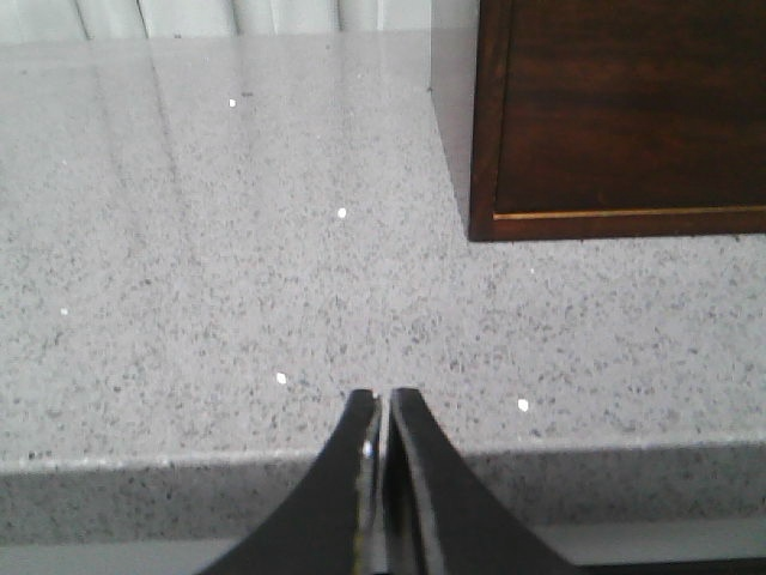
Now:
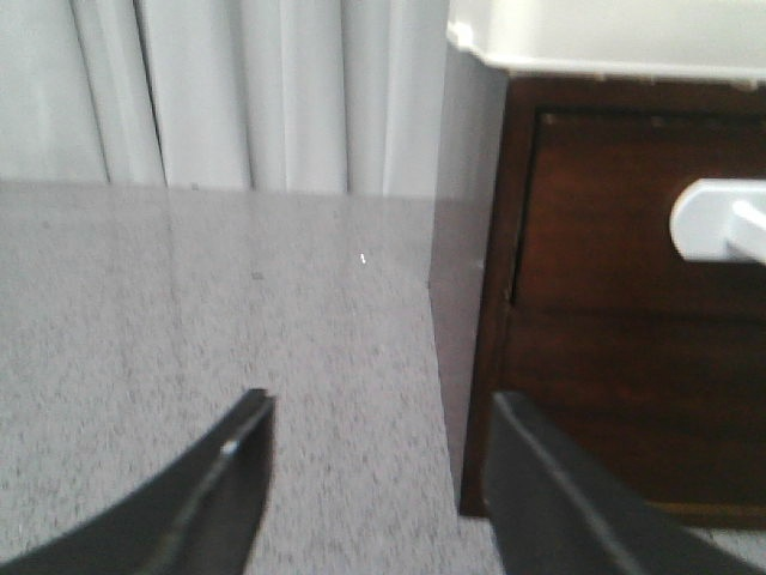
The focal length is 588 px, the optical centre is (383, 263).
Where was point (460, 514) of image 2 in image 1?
[470, 241]
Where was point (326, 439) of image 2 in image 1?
[327, 199]
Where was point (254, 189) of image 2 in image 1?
[240, 34]
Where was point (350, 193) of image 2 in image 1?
[342, 30]
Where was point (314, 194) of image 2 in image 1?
[304, 33]
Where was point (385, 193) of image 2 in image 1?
[380, 28]
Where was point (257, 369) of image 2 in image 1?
[253, 157]
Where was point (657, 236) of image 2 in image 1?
out of view
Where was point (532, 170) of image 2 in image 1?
out of view
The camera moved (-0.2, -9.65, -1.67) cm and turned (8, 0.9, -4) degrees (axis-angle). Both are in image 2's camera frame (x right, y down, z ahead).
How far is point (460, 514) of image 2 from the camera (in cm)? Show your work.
Same point in image 1: (470, 241)
Lens distortion: small
Without the rotation = (470, 241) rotated by (-8, -0.9, 4) degrees = (459, 329)
Shift in y = 329 − 514 = -185 px
Pixels from centre = 329 − 263 = 66 px
Depth = (focal length × move down − pixels from centre × move ahead) ÷ shift = (588 × (-9.65) − 66 × (-1.67)) ÷ (-185) = (-5674.2 − (-110.22)) ÷ (-185) = -5563.98 ÷ (-185) = 30.1 cm
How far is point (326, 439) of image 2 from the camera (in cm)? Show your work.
Same point in image 1: (327, 199)
Lens distortion: small
Without the rotation = (327, 199) rotated by (-8, -0.9, 4) degrees = (320, 277)
Shift in y = 277 − 439 = -162 px
Pixels from centre = 277 − 263 = 14 px
Depth = (focal length × move down − pixels from centre × move ahead) ÷ shift = (588 × (-9.65) − 14 × (-1.67)) ÷ (-162) = (-5674.2 − (-23.38)) ÷ (-162) = -5650.82 ÷ (-162) = 34.9 cm
